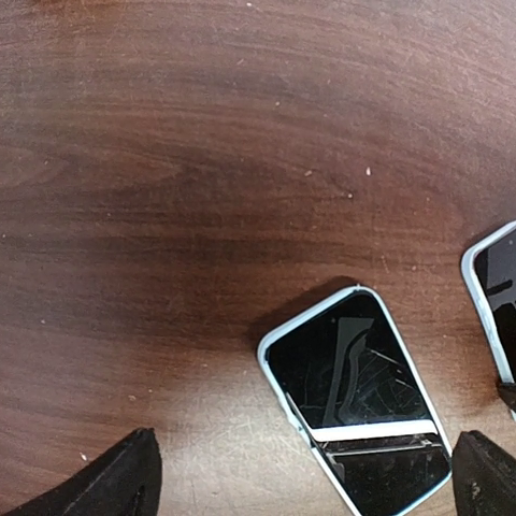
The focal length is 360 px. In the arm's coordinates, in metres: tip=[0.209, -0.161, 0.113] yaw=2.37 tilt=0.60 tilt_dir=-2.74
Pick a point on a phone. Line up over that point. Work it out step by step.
Phone: at (339, 368)
Spot straight below the gripper: (260, 385)
Error right in the picture ≈ 0.041 m
Error up in the picture ≈ 0.011 m
Picture right, in the arm's axes = (cos(yaw), sin(yaw)) = (cos(2.37), sin(2.37)) = (-0.717, 0.697)
Picture up, in the arm's axes = (-sin(yaw), cos(yaw)) = (-0.697, -0.717)
Move = error right · picture right + error up · picture up = 0.041 · (-0.717, 0.697) + 0.011 · (-0.697, -0.717) = (-0.037, 0.021) m
New position = tip + move = (0.209, -0.161) + (-0.037, 0.021) = (0.172, -0.140) m
Length of the move = √((-0.037)² + 0.021²) = 0.043 m
Lined up before the move (within 0.02 m)? 0.043 ≥ 0.02, so no
